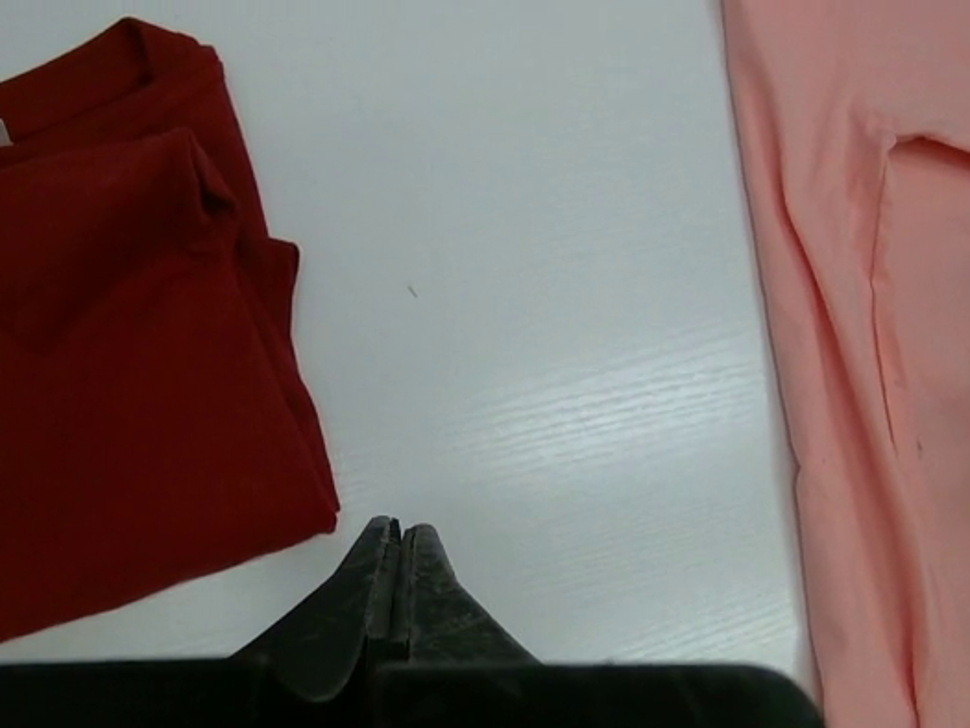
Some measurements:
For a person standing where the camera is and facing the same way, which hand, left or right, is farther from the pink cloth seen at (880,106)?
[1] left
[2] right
[1]

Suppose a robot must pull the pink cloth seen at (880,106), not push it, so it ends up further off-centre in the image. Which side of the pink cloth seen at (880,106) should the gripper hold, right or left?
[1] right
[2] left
[1]

